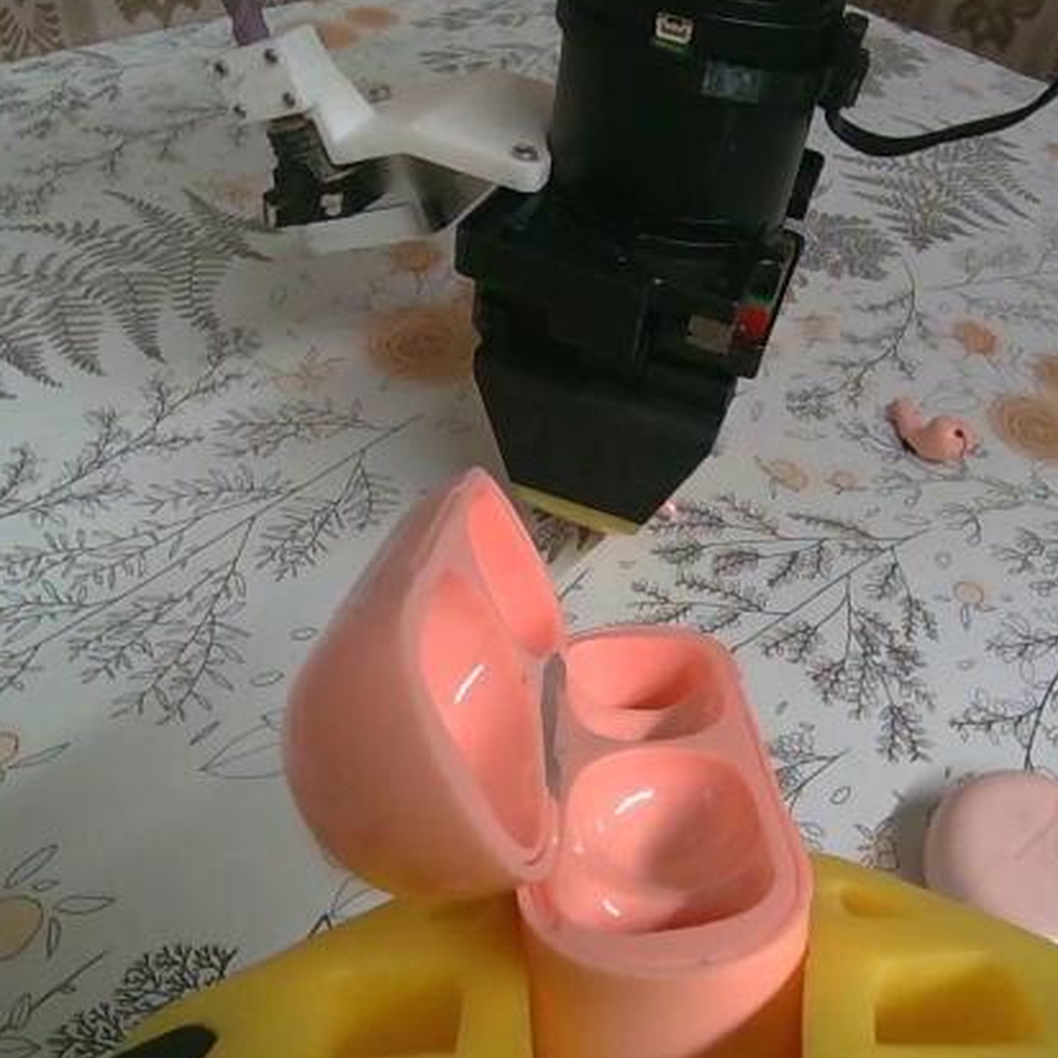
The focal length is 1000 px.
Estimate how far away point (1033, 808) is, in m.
0.223
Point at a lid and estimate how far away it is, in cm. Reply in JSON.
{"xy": [421, 705], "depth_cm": 5.9}
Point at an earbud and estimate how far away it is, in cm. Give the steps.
Location: (938, 439)
Edges: (895, 423), (973, 450)
Span in pixels = sqrt((973 - 895)^2 + (450 - 423)^2) = 83 px
Physical span: about 2.7 cm
Distance from the camera = focal length * physical span / span in pixels = 1000 * 2.7 / 83 = 32.5 cm
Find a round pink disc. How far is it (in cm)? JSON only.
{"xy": [1025, 849], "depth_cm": 21.5}
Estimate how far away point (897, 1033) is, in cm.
6.9
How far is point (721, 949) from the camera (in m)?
0.064
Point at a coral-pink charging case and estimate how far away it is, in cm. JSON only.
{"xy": [575, 726], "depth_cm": 9.1}
